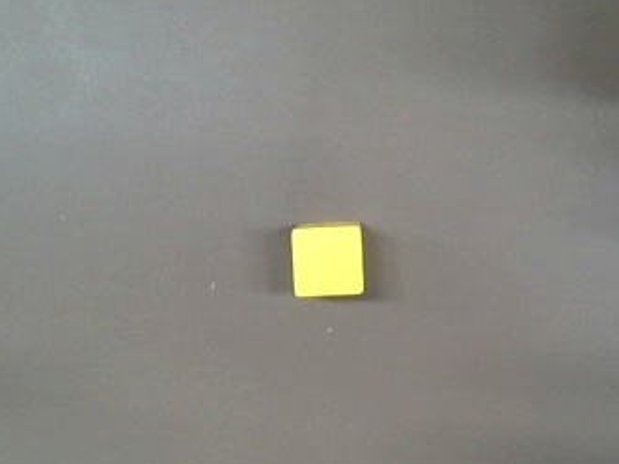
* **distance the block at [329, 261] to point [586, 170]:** 8.2 in
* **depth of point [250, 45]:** 21.7 in
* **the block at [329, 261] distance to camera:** 20.2 in
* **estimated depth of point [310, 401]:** 22.6 in
